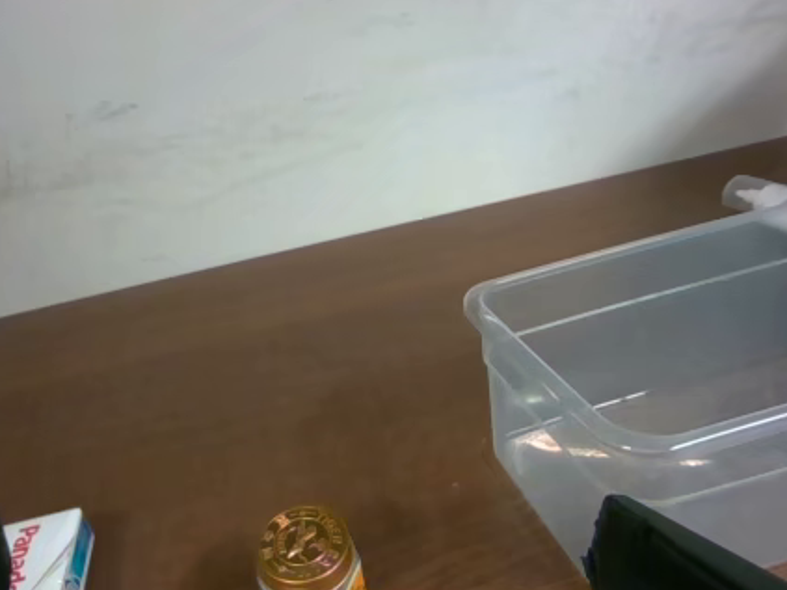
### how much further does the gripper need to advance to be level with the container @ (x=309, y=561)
9.9 cm

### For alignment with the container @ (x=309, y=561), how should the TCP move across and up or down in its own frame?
right by 0.2 cm and down by 11.7 cm

